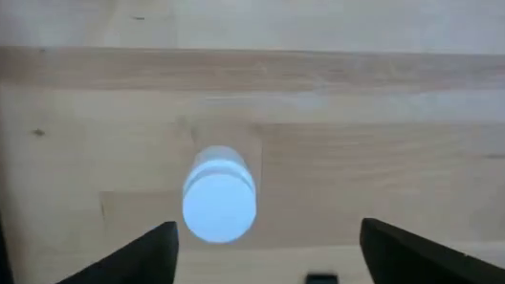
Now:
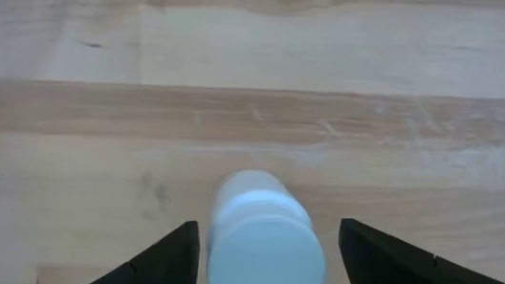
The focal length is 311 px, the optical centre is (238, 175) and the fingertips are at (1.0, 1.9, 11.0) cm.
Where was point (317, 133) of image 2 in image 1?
[309, 83]
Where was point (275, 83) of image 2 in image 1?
[279, 45]
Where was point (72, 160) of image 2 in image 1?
[125, 109]
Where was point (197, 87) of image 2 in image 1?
[219, 49]
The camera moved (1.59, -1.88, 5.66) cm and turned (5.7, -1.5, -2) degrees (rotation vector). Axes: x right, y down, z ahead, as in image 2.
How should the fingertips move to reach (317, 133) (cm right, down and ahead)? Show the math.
Same point in image 1: (309, 83)
Lens distortion: small, but the shift is too small to rely on once the turn is undone
Estimated depth ≈ 16.0 cm
Right of the camera = (x - centre x) * depth / focal length = (317 - 238) * 16.0 / 311 = 4.1 cm
Down from the camera = (y - centre y) * depth / focal length = (133 - 175) * 16.0 / 311 = -2.2 cm
Offset = (right, down, depth) - fingertips = (4.1, -2.2, 16.0) - (1.0, 1.9, 11.0) = (3.1, -4.1, 5.0) cm
Between the fingers? no
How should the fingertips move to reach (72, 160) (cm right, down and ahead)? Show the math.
Same point in image 1: (125, 109)
Lens distortion: small
Without the rotation = (125, 109) rotated by (-5.7, 1.5, 2) degrees = (138, 138)
Parallax in x = 138 - 72 = 66 px
Pixels from centre = 138 - 238 = -100 px
Depth = (focal length * move right - pixels from centre * move ahead) / parallax = (311 * 1.59 - (-100) * 5.66) / 66 = (494.49 - (-566)) / 66 = 1060.49 / 66 = 16.1 cm
Right of the camera = (x - centre x) * depth / focal length = (72 - 238) * 16.1 / 311 = -8.6 cm
Down from the camera = (y - centre y) * depth / focal length = (160 - 175) * 16.1 / 311 = -0.8 cm
Offset = (right, down, depth) - fingertips = (-8.6, -0.8, 16.1) - (1.0, 1.9, 11.0) = (-9.6, -2.7, 5.1) cm
Between the fingers? no
